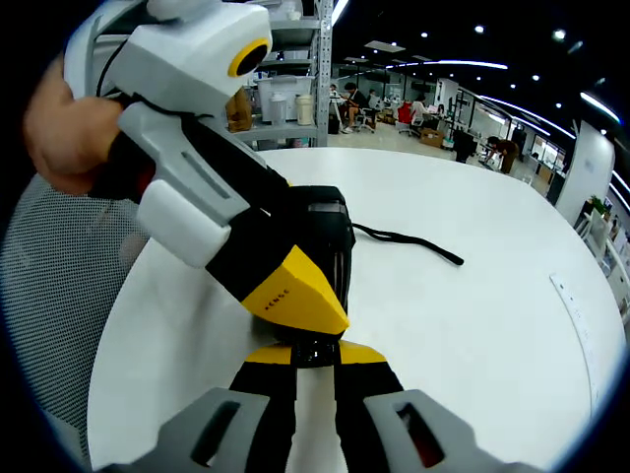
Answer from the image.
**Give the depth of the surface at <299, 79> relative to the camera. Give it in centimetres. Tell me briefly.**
Close to 79.2 cm.

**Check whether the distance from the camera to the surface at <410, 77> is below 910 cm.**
Yes

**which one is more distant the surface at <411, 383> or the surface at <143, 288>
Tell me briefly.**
The surface at <143, 288> is further away.

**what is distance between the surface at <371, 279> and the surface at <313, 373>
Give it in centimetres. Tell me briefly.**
Somewhere around 9.2 cm.

